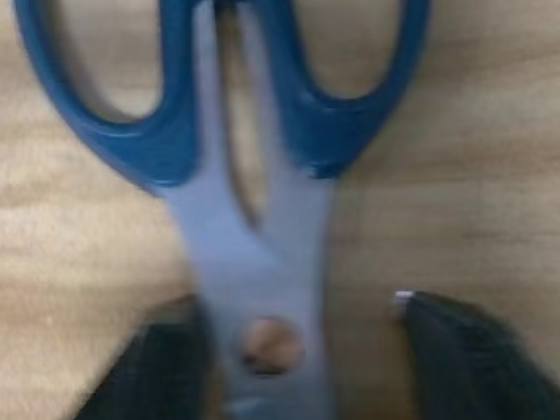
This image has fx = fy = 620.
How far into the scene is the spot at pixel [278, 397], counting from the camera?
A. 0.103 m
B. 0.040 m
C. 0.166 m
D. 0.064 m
A
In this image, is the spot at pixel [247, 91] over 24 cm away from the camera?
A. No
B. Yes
A
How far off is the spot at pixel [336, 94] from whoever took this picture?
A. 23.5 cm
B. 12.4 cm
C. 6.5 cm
B
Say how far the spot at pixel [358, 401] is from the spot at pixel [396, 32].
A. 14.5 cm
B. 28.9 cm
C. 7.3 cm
C
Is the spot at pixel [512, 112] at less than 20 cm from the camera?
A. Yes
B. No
A
